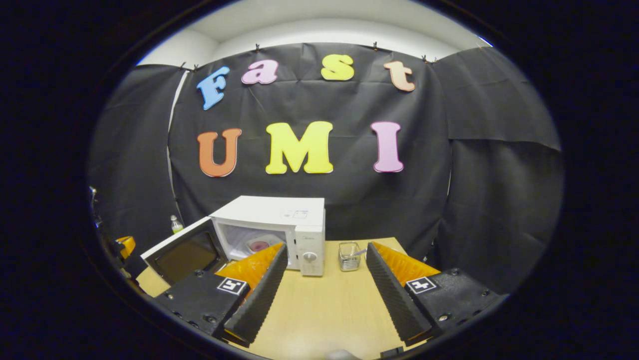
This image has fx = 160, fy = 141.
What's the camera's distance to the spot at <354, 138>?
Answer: approximately 77.9 cm
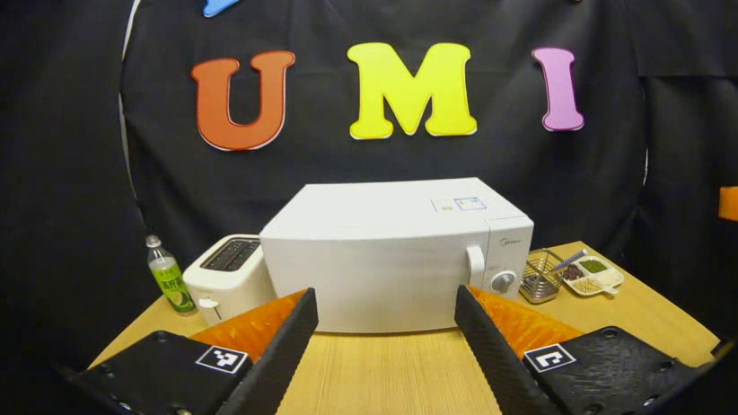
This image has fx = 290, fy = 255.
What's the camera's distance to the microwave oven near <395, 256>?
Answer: approximately 38.1 cm
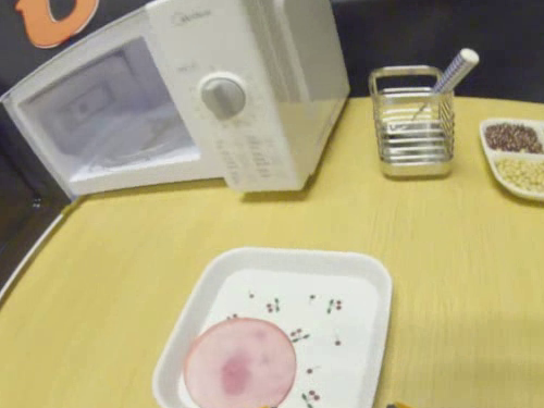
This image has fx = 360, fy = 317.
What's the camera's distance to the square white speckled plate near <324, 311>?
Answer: approximately 22.0 cm
